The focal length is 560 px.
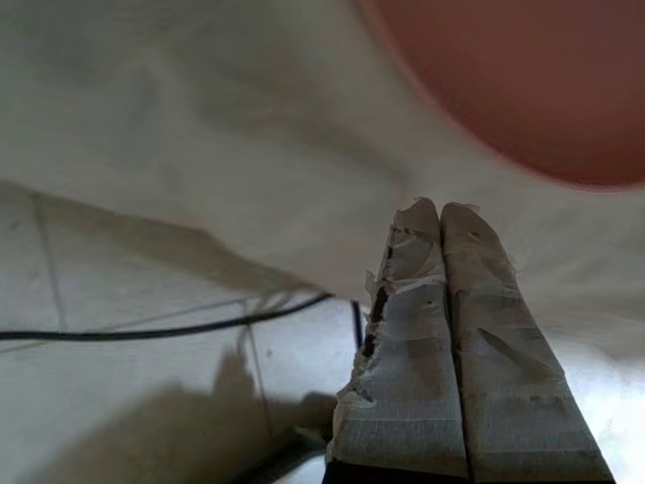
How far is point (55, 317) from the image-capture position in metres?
0.609

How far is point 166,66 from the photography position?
0.190m

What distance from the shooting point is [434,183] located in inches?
8.55

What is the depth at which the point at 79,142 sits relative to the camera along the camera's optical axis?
209 millimetres

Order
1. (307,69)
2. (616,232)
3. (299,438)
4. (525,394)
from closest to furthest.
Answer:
(525,394) < (307,69) < (616,232) < (299,438)

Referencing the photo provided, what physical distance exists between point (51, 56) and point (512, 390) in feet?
0.557

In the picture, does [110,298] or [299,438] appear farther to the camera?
[110,298]

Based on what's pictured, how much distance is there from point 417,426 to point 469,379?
1.2 cm

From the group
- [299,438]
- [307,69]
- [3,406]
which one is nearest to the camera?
[307,69]

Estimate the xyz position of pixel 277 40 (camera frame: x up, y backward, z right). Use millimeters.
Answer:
(68, -196, -14)

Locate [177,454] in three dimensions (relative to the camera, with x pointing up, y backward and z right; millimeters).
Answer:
(-233, -636, -156)

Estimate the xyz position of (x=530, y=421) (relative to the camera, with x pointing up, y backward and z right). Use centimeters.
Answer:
(-2.5, -7.6, 2.9)

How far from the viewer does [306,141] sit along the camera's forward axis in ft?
0.676

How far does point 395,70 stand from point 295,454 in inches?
13.06

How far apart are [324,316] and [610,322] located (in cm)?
40.5

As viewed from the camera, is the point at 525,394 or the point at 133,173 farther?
the point at 133,173

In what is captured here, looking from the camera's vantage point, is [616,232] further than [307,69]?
Yes

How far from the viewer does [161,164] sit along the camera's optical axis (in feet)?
0.707

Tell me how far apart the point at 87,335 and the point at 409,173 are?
0.501 m

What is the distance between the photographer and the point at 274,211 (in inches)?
9.25

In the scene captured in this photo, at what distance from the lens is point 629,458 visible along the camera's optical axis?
763mm

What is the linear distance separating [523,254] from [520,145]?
0.207 feet

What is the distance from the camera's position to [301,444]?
44.9cm
